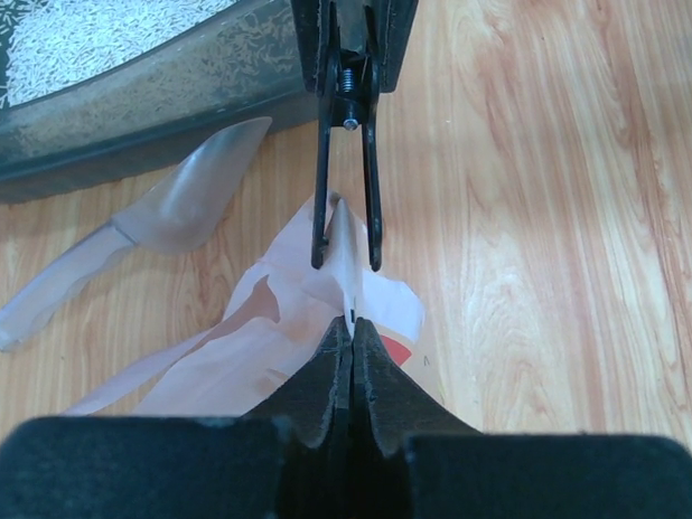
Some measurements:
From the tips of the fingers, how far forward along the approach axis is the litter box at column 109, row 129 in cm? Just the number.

16.4

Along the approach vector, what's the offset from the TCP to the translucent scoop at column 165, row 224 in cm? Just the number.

12.7

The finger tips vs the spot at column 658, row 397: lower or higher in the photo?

higher

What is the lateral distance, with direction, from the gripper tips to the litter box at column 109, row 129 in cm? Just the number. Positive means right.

-14.5

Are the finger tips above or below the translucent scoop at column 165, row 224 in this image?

below

